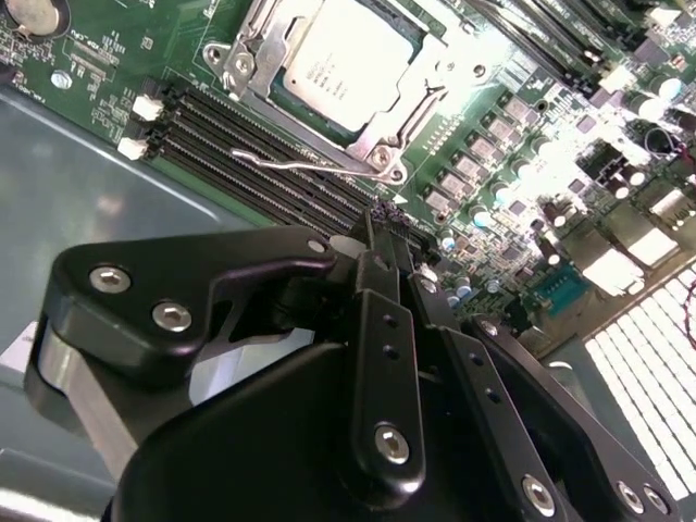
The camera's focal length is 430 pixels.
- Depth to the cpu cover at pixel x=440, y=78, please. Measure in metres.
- It's roughly 0.174 m from the lens.
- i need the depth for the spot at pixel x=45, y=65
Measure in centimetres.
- Close to 18.3 cm.
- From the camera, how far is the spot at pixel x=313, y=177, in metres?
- 0.204 m or so.
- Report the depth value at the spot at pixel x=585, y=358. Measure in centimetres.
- That's 20.3 cm.
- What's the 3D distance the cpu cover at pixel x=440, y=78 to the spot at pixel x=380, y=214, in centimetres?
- I'd say 6.6 cm.
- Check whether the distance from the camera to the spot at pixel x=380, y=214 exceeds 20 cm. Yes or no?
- No
